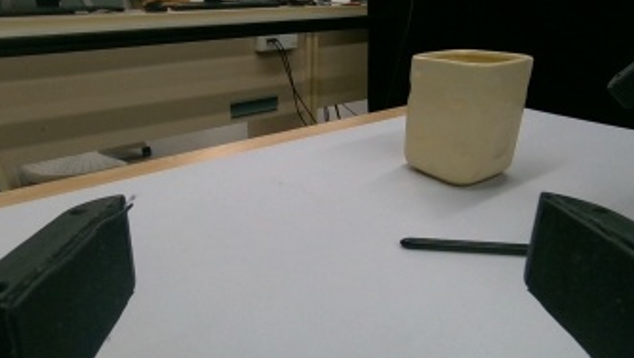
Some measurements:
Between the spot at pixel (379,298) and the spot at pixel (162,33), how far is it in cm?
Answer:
102.5
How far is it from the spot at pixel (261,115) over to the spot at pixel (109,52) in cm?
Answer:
61.2
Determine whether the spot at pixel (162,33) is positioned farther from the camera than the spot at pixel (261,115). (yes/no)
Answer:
No
